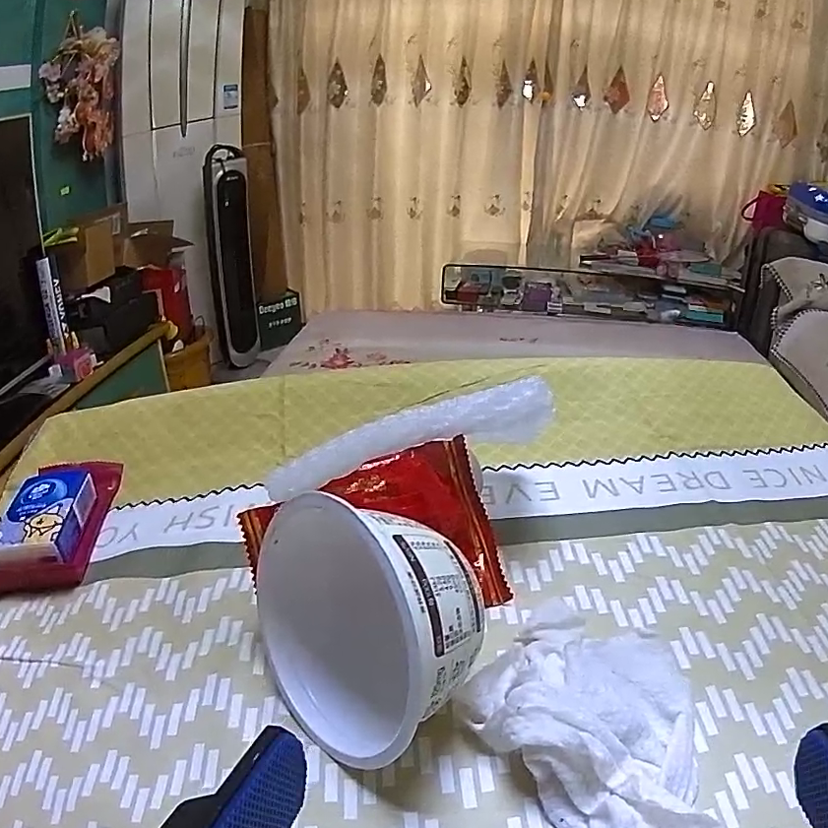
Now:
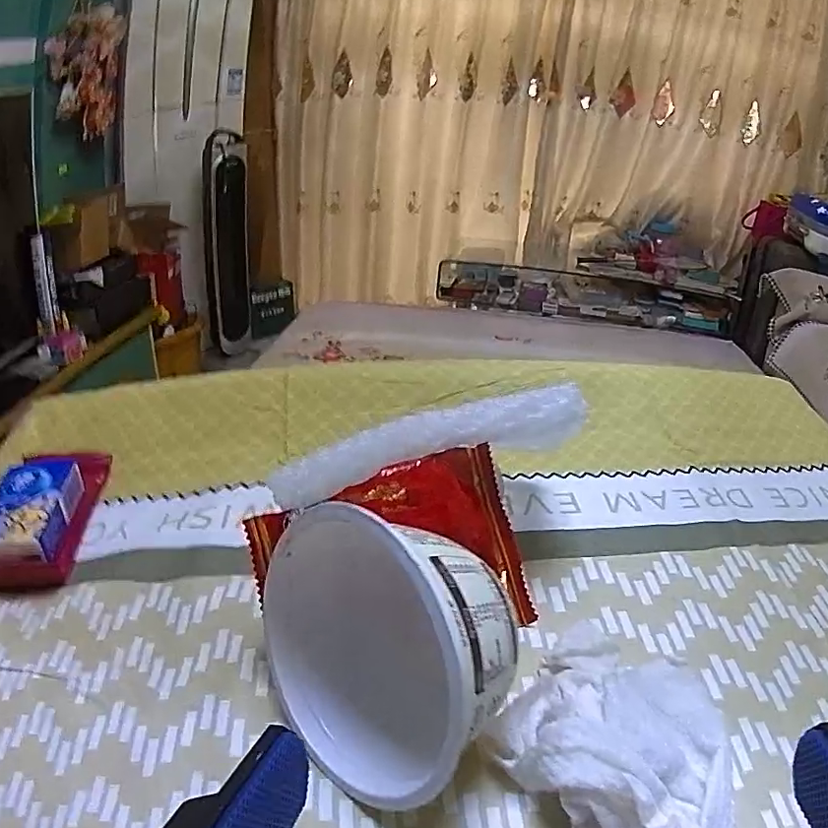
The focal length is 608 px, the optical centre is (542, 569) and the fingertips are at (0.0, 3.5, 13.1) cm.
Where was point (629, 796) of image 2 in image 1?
[586, 753]
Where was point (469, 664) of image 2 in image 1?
[427, 629]
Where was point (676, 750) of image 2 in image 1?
[639, 714]
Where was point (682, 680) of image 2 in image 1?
[651, 651]
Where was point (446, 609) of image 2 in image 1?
[404, 580]
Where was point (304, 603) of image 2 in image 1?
[290, 585]
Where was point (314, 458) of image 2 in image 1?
[305, 458]
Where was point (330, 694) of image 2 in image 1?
[316, 667]
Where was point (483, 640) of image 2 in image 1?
[443, 608]
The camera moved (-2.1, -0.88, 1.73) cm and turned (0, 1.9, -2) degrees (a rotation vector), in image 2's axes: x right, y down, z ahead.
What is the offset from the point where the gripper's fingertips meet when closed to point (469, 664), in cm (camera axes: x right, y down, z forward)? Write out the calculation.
In image 1: (427, 629)
Lens distortion: small
With the camera's turn undone = (427, 629) rotated by (0, -1.9, 2) degrees = (404, 625)
Parallax in x = 404 − 469 = -65 px
Pixels from centre = 404 − 542 = -138 px
Depth = (focal length × move right − pixels from centre × move ahead) / parallax = (608 × (-2.1) − (-138) × 1.73) / (-65) = (-1276.8 − (-238.74)) / (-65) = -1038.06 / (-65) = 16.0 cm
Right of the camera = (x − centre x) × depth / focal length = (469 − 542) × 16.0 / 608 = -1.9 cm
Down from the camera = (y − centre y) × depth / focal length = (664 − 569) × 16.0 / 608 = 2.5 cm
Offset = (right, down, depth) − fingertips = (-1.9, 2.5, 16.0) − (0.0, 3.5, 13.1) = (-1.9, -1.0, 2.9) cm
Would the fingertips close on that exact spot? no
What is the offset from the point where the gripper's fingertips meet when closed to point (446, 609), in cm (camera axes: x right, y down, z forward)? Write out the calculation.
In image 1: (404, 580)
Lens distortion: small
With the camera's turn undone = (404, 580) rotated by (0, -1.9, 2) degrees = (382, 575)
Parallax in x = 382 − 446 = -64 px
Pixels from centre = 382 − 542 = -160 px
Depth = (focal length × move right − pixels from centre × move ahead) / parallax = (608 × (-2.1) − (-160) × 1.73) / (-64) = (-1276.8 − (-276.8)) / (-64) = -1000 / (-64) = 15.6 cm
Right of the camera = (x − centre x) × depth / focal length = (446 − 542) × 15.6 / 608 = -2.5 cm
Down from the camera = (y − centre y) × depth / focal length = (609 − 569) × 15.6 / 608 = 1.0 cm
Offset = (right, down, depth) − fingertips = (-2.5, 1.0, 15.6) − (0.0, 3.5, 13.1) = (-2.5, -2.5, 2.5) cm
Would the fingertips close on that exact spot? no
